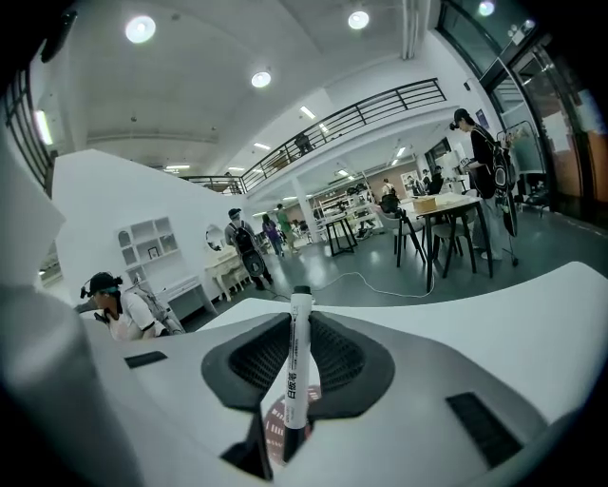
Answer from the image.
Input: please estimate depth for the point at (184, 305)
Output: 80.5 inches
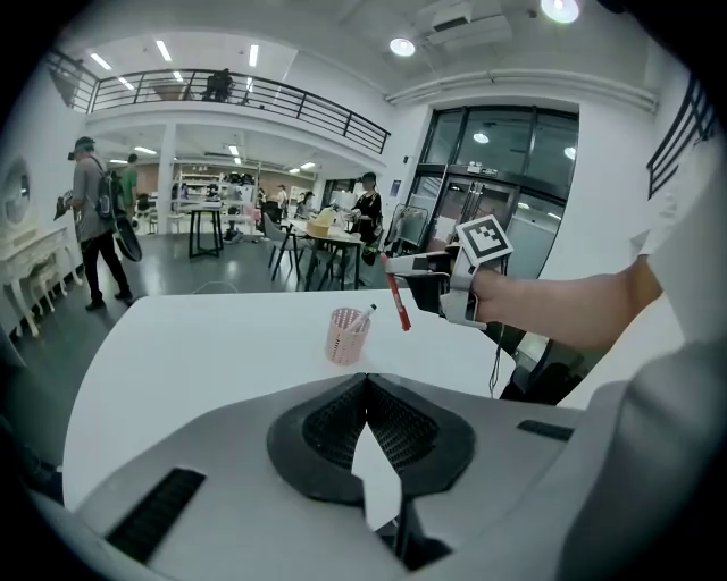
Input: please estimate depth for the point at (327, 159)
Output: 170.0 inches
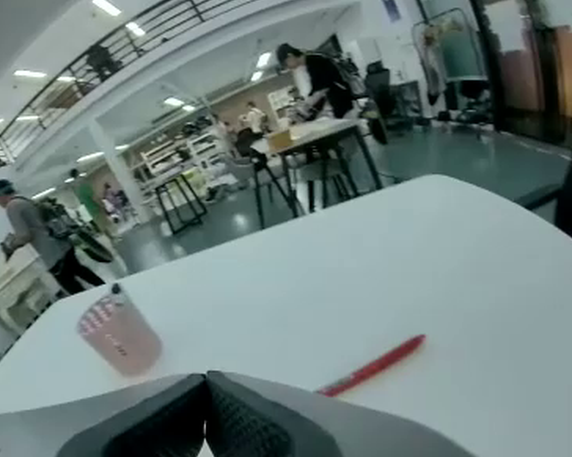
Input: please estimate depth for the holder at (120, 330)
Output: 8.9 inches
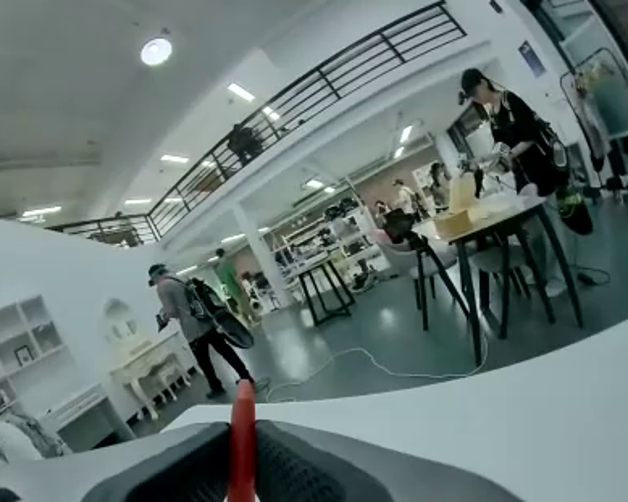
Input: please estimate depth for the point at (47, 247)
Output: 73.0 inches
